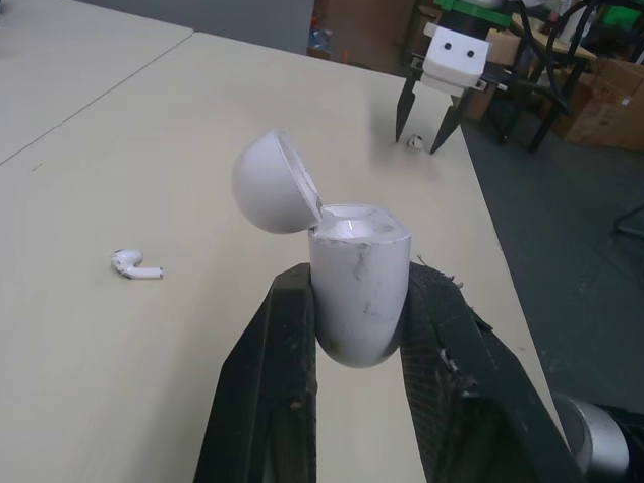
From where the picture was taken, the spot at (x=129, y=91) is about 41.2 centimetres away.
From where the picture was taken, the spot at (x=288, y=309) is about 7.2 centimetres away.
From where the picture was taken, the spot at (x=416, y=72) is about 35.8 centimetres away.
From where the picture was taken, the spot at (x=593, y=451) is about 33.1 centimetres away.
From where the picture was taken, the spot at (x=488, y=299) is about 27.7 centimetres away.
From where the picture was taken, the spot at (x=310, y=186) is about 8.2 centimetres away.
